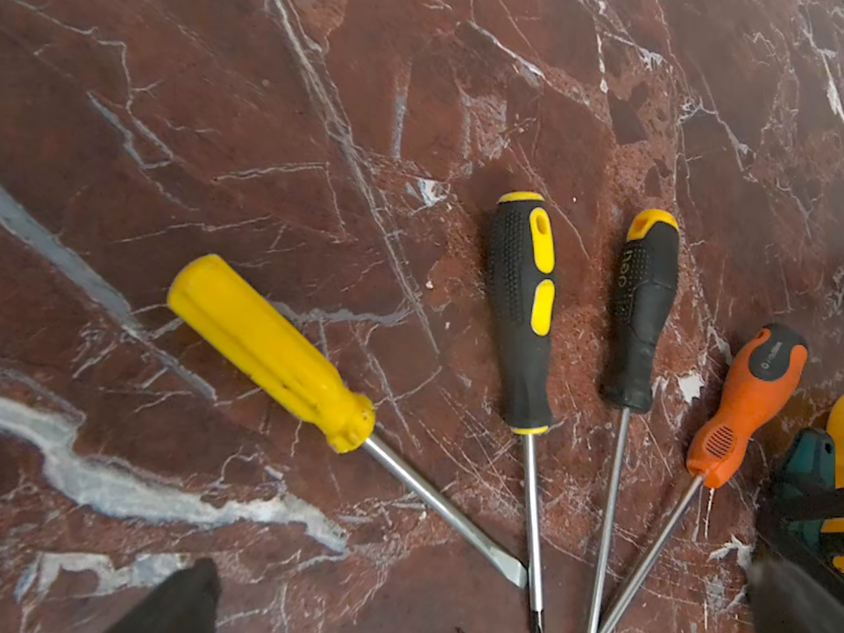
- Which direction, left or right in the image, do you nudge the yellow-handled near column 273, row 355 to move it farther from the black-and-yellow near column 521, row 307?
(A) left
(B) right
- A
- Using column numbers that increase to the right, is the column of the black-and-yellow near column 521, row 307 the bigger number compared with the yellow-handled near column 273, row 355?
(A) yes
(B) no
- A
